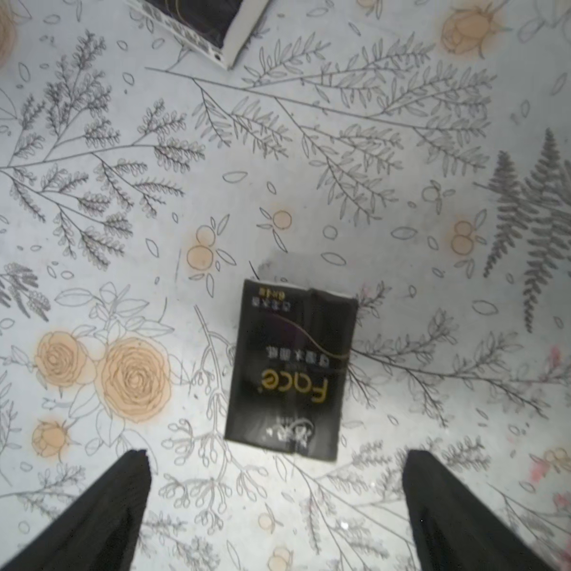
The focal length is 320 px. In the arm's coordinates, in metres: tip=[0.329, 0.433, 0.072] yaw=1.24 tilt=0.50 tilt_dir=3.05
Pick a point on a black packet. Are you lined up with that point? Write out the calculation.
Black packet: at (291, 370)
Where the gripper would land: (288, 425)
Offset right in the picture ≈ 0.001 m
Offset up in the picture ≈ 0.021 m
Picture right, in the arm's axes = (cos(yaw), sin(yaw)) = (cos(1.24), sin(1.24)) = (0.325, 0.946)
Picture up, in the arm's axes = (-sin(yaw), cos(yaw)) = (-0.946, 0.325)
Move = offset right × picture right + offset up × picture up = 0.001 × (0.325, 0.946) + 0.021 × (-0.946, 0.325) = (-0.020, 0.008) m
Target = tip + move = (0.329, 0.433) + (-0.020, 0.008) = (0.309, 0.441) m
Distance to move = √((-0.020)² + 0.008²) = 0.022 m
Lined up (within 0.02 m)? 0.022 ≥ 0.02, so no
